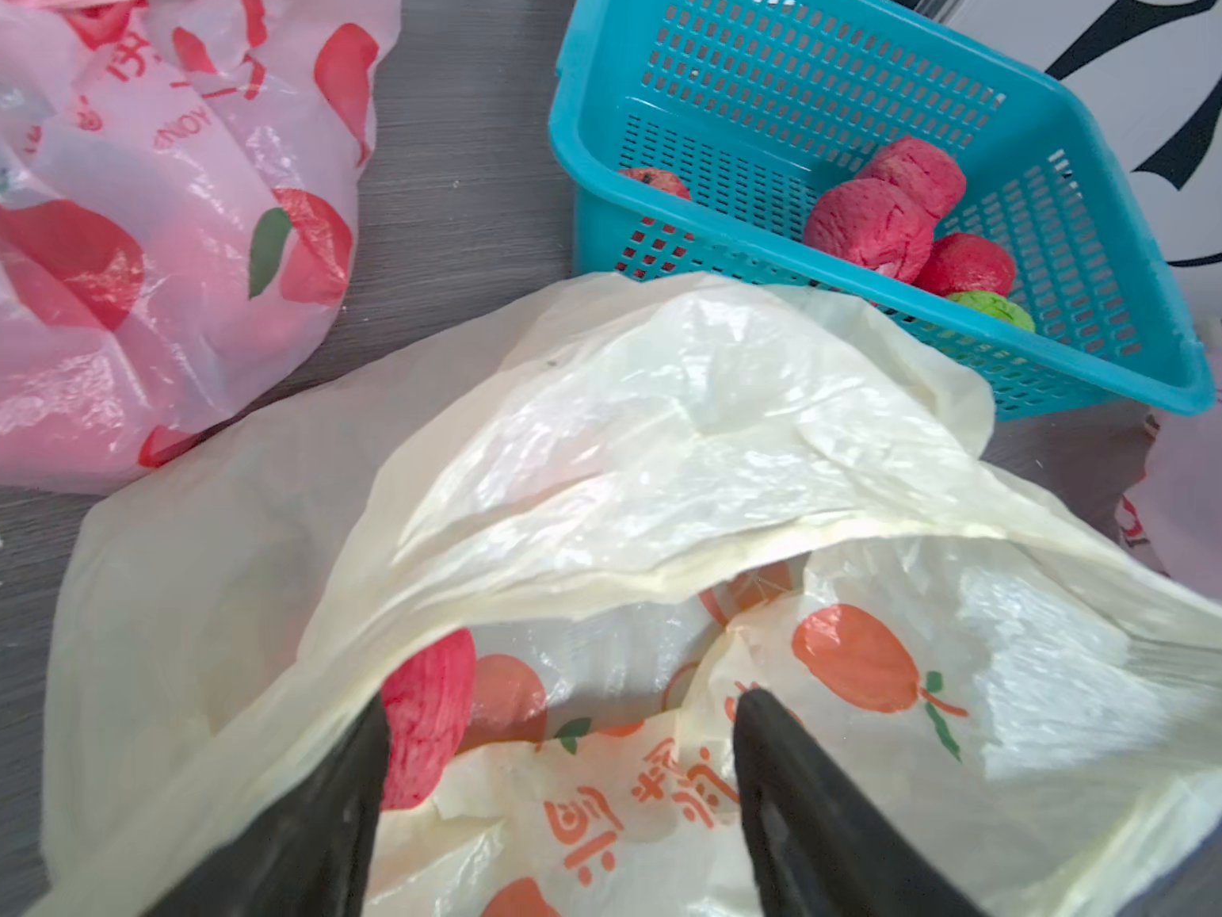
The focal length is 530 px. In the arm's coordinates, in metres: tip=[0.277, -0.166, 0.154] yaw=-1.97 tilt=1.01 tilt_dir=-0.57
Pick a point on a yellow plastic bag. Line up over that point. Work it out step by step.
Yellow plastic bag: pixel (642, 426)
Where the gripper would land: (464, 736)
Gap right in the picture ≈ 0.018 m
Gap up in the picture ≈ 0.054 m
Picture right, in the arm's axes = (cos(yaw), sin(yaw)) = (cos(-1.97), sin(-1.97)) = (-0.389, -0.921)
Picture up, in the arm's axes = (-sin(yaw), cos(yaw)) = (0.921, -0.389)
Move = gap right × picture right + gap up × picture up = 0.018 × (-0.389, -0.921) + 0.054 × (0.921, -0.389) = (0.043, -0.038) m
Target = tip + move = (0.277, -0.166) + (0.043, -0.038) = (0.320, -0.204) m
Distance to move = √(0.043² + (-0.038)²) = 0.057 m
Already lined up (within 0.02 m)? 0.057 ≥ 0.02, so no
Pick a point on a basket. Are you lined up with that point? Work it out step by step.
Basket: pixel (763, 74)
Where the gripper would land: (464, 736)
Gap right in the picture ≈ 0.183 m
Gap up in the picture ≈ 0.400 m
Picture right, in the arm's axes = (cos(yaw), sin(yaw)) = (cos(-1.97), sin(-1.97)) = (-0.389, -0.921)
Picture up, in the arm's axes = (-sin(yaw), cos(yaw)) = (0.921, -0.389)
Move = gap right × picture right + gap up × picture up = 0.183 × (-0.389, -0.921) + 0.400 × (0.921, -0.389) = (0.297, -0.324) m
Target = tip + move = (0.277, -0.166) + (0.297, -0.324) = (0.574, -0.490) m
Distance to move = √(0.297² + (-0.324)²) = 0.440 m
Lined up (within 0.02 m)? 0.440 ≥ 0.02, so no
